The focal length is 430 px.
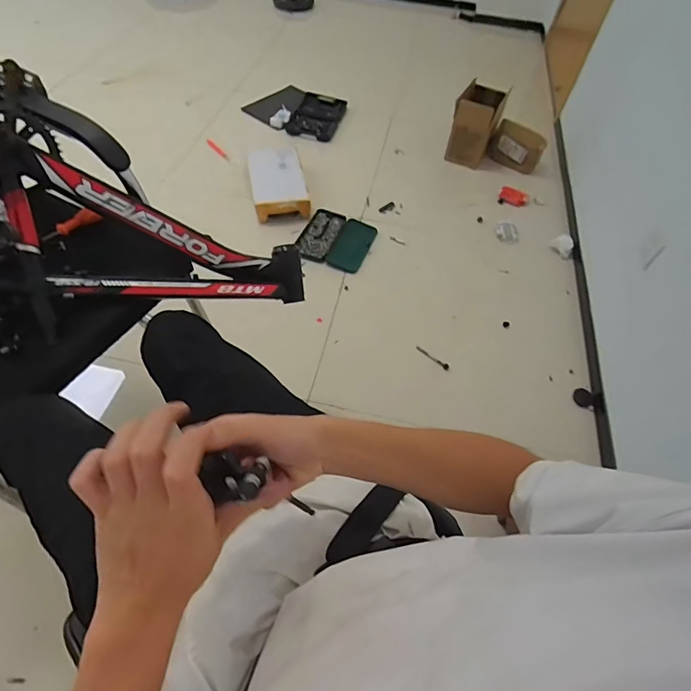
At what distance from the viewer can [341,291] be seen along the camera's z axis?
139.2 cm

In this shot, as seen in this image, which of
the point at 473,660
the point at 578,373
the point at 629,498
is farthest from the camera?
the point at 578,373

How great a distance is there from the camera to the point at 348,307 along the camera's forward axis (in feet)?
4.448

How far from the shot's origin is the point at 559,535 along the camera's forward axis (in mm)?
305

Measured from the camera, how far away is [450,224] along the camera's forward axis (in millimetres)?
1576

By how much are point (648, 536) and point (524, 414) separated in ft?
3.219

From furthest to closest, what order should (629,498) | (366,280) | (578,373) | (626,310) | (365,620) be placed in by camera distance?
(366,280) → (578,373) → (626,310) → (365,620) → (629,498)

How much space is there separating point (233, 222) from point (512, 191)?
1071mm

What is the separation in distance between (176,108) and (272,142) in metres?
0.566

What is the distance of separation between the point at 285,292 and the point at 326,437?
1.892 ft

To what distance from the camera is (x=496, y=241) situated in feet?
5.172

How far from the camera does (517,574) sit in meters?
0.292

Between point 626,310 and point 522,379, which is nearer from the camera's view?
point 626,310

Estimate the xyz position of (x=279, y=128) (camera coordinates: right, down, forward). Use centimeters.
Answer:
(-28.6, -94.0, 188.6)

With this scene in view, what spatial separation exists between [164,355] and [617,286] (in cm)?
118.8

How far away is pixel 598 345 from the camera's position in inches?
48.78

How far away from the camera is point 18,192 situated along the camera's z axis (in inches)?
27.24

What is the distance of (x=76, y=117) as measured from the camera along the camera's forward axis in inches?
29.15

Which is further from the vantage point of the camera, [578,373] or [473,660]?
[578,373]

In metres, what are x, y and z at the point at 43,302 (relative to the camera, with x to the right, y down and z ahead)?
(-0.494, -0.071, 0.711)

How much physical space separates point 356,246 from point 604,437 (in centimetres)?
93.7

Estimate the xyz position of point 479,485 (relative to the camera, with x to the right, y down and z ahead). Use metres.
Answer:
(0.123, 0.129, 0.399)

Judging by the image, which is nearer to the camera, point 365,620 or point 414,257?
point 365,620
